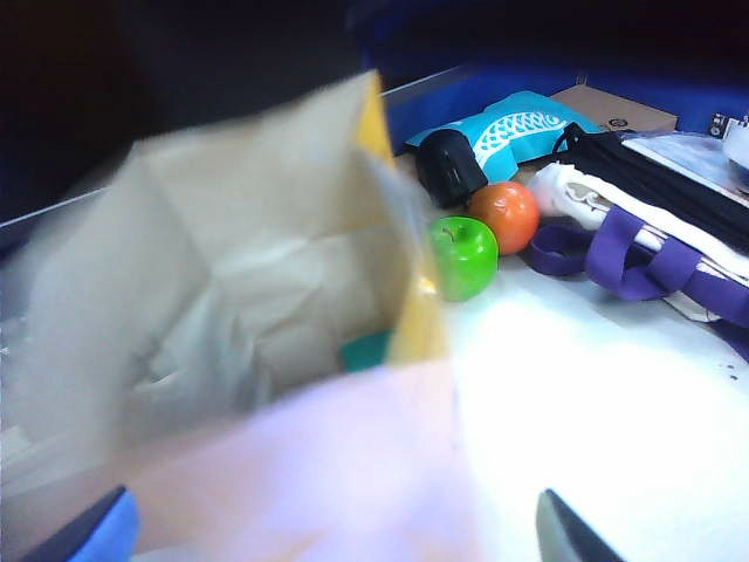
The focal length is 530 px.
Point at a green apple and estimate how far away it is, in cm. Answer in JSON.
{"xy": [466, 251], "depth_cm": 48.7}
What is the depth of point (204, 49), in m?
0.36
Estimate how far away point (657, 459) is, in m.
0.39
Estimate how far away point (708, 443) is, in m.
0.40
